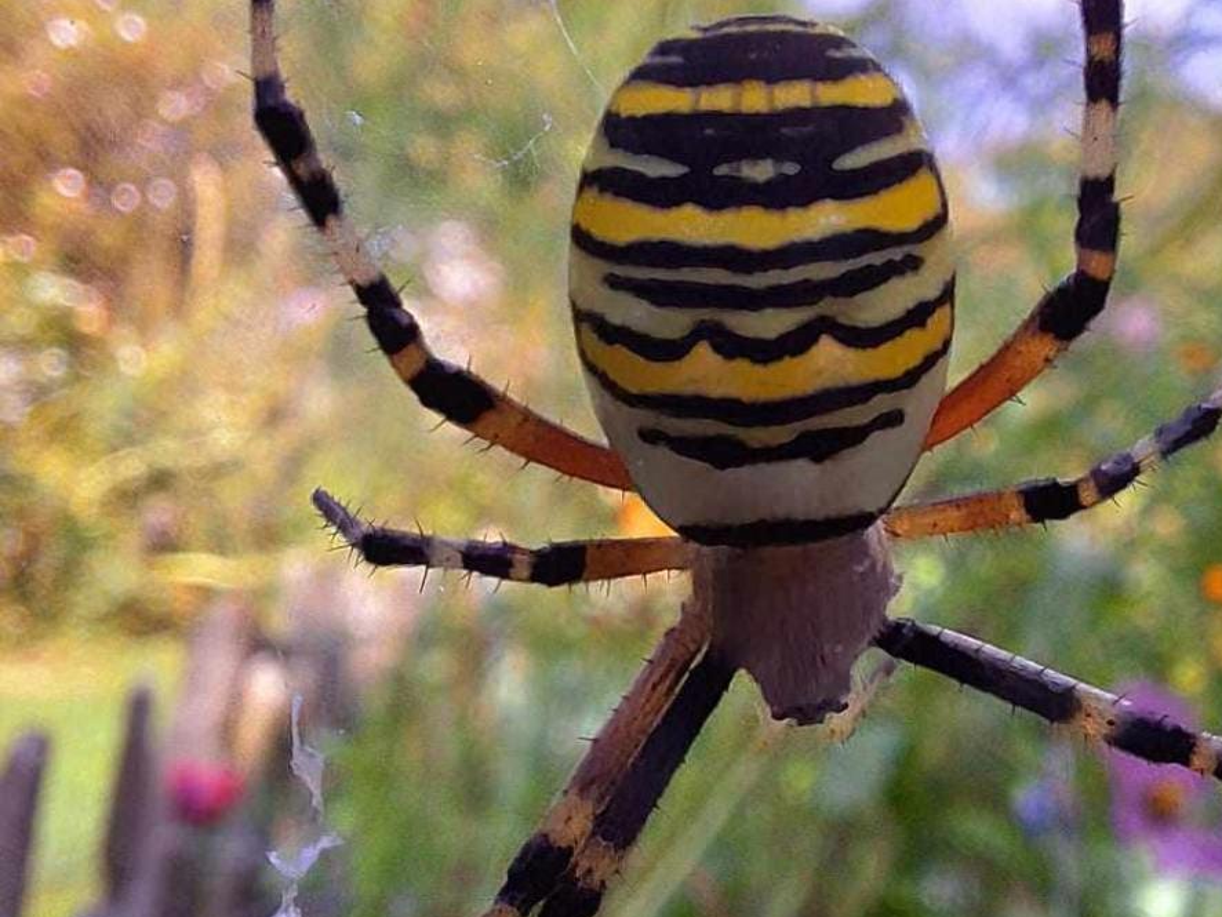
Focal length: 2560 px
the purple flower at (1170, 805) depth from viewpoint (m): 0.76
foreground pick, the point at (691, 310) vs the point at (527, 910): point at (691, 310)
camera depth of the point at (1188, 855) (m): 0.75
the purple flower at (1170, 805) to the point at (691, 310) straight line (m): 0.44
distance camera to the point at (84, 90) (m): 0.37
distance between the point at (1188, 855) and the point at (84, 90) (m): 0.46
